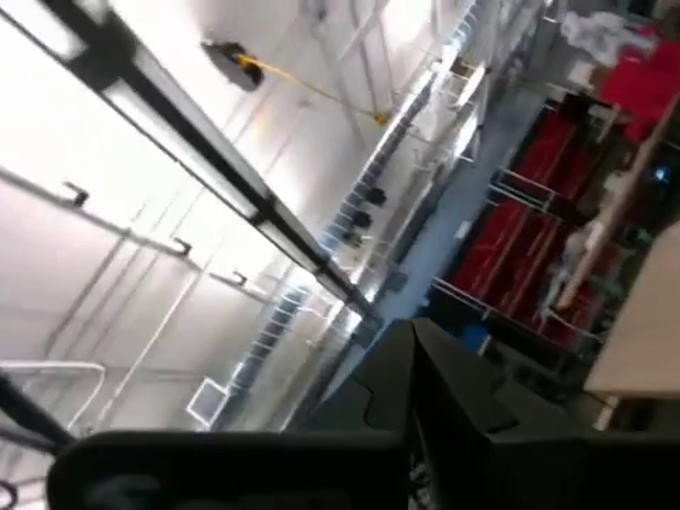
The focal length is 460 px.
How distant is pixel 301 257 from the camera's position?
121.33 inches

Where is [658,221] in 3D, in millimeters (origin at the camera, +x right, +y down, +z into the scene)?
(3046, -320, 4186)

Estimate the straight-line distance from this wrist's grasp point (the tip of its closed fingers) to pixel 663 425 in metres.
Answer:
0.672

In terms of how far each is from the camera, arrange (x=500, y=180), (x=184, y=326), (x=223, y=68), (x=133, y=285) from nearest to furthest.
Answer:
(x=223, y=68)
(x=133, y=285)
(x=184, y=326)
(x=500, y=180)

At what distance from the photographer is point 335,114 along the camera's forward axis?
3793 millimetres

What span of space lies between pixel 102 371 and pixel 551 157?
4.309m

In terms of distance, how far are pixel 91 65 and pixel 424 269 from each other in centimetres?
427.4

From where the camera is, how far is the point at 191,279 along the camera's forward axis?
11.049 ft

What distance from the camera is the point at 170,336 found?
3.507 m

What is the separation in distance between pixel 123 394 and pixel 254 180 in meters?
2.156

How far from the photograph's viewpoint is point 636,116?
259.6 centimetres

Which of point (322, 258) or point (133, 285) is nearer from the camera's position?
point (133, 285)

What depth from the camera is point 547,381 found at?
13.783 feet

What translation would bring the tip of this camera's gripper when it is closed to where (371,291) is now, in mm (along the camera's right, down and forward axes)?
(360, 398, 5181)

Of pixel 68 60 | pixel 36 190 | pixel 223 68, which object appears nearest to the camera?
pixel 68 60

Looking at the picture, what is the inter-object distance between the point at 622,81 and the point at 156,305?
332.6 cm

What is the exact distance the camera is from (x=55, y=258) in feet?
7.859

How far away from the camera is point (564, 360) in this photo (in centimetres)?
416.3

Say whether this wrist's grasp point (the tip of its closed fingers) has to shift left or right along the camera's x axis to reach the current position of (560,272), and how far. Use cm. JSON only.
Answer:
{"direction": "right", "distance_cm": 130.7}

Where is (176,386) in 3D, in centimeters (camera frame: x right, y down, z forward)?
(-136.3, 109.7, 389.1)

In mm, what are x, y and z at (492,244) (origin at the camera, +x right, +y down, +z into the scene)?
(1539, -107, 4535)

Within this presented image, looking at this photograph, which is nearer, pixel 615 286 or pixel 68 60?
pixel 68 60

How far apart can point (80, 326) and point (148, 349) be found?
63.3 centimetres

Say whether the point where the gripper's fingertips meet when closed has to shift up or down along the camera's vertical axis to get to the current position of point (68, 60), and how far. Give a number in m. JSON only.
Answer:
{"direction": "up", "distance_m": 0.529}

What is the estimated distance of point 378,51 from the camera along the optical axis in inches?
153.62

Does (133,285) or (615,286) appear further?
(133,285)

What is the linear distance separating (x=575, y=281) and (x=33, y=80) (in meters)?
2.751
